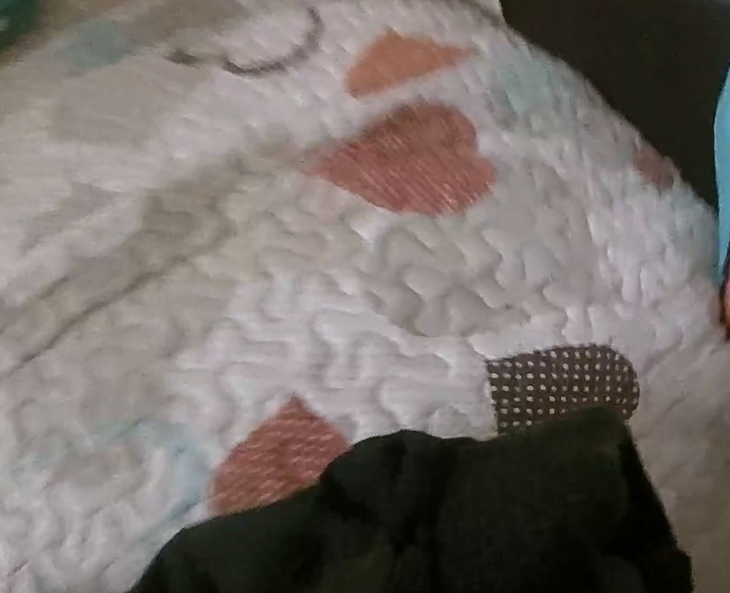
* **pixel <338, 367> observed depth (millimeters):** 233
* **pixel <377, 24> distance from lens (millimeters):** 384
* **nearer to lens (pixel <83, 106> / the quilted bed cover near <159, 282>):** quilted bed cover near <159, 282>
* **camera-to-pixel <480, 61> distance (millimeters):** 357
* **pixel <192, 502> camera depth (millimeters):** 199
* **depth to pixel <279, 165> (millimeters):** 282
